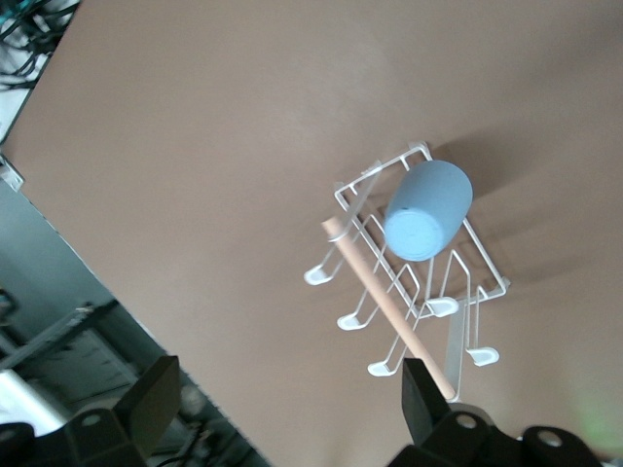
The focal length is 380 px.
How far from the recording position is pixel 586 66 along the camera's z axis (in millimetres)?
357

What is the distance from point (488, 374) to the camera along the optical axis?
581 mm

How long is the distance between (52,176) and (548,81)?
820 mm

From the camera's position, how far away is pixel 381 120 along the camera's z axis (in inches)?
17.70

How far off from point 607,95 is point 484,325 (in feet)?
1.055

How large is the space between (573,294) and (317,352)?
41.8 centimetres

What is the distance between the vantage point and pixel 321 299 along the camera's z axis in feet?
2.065

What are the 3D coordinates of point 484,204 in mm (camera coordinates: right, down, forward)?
(206, -40, 455)

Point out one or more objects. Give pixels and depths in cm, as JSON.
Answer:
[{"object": "wooden rod", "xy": [384, 305], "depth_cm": 36.0}]

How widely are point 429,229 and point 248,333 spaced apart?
0.517 metres

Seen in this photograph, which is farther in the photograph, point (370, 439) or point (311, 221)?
point (370, 439)

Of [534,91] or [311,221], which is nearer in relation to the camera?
[534,91]

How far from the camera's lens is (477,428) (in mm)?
102

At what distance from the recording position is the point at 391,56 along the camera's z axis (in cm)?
41.2

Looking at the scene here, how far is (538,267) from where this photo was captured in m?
0.469

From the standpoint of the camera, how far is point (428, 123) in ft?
1.418

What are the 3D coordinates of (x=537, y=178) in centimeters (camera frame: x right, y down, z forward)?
(25.0, -6.6, 42.0)
